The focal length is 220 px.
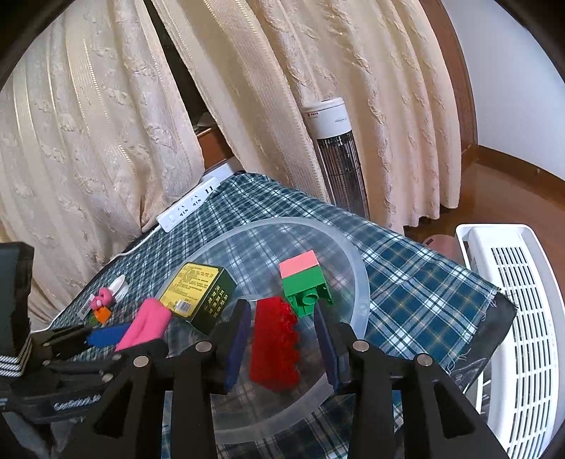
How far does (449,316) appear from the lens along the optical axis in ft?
0.373

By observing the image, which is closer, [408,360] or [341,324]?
[408,360]

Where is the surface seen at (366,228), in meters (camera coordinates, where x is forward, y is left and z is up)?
(0.219, -0.087, 0.021)

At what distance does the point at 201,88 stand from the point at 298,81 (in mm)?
266

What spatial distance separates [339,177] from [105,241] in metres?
0.721

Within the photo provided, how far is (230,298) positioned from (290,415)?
146 millimetres

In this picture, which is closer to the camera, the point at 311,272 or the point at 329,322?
the point at 329,322

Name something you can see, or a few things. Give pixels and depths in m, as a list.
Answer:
- red brick (274, 346): 0.127 m

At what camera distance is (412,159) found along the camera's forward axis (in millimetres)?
832

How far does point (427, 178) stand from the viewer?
916 mm

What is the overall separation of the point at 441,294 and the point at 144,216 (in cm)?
64.7

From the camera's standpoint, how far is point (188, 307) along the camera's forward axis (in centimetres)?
18.2

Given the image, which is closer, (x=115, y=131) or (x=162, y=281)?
(x=162, y=281)

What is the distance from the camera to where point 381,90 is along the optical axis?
57.3cm

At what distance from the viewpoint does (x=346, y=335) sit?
85 mm

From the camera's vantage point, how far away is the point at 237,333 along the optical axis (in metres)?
0.089

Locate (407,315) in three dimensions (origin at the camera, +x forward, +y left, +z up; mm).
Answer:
(131, -88, -48)

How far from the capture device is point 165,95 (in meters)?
0.345
